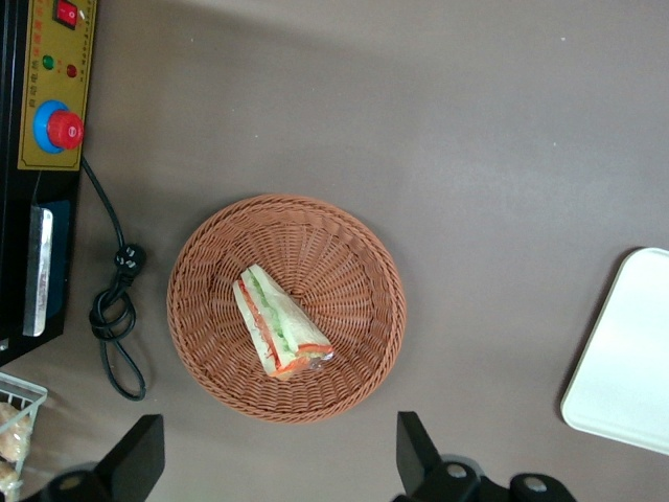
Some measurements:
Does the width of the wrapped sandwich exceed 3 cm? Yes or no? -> Yes
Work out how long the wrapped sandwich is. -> 14.4 cm
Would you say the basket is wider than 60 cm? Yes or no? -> No
